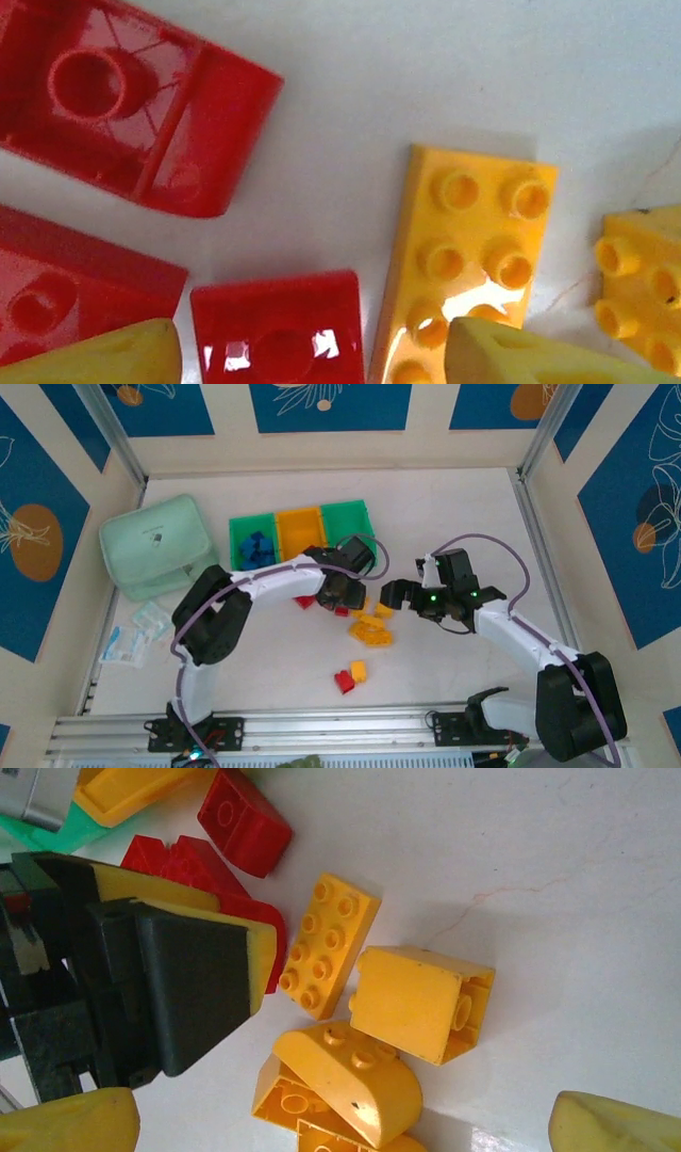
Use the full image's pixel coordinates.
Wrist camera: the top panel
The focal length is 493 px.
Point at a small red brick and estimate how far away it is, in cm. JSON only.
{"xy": [278, 362], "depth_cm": 9.7}
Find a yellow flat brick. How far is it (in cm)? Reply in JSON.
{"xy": [462, 268], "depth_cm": 10.9}
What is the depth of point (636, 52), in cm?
11.6
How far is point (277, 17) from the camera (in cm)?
10.7
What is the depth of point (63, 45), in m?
0.09
